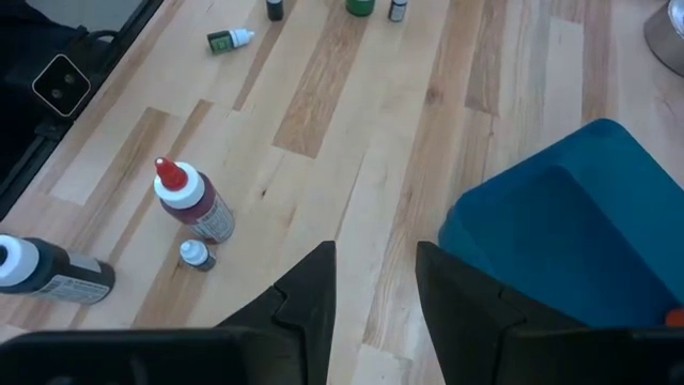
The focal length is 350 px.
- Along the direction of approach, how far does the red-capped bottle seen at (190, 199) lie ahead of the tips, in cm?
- 10.8 cm
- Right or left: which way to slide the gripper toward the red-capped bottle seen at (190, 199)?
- left
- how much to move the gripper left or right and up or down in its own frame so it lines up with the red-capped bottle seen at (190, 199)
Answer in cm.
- left 10.7 cm and down 2.4 cm
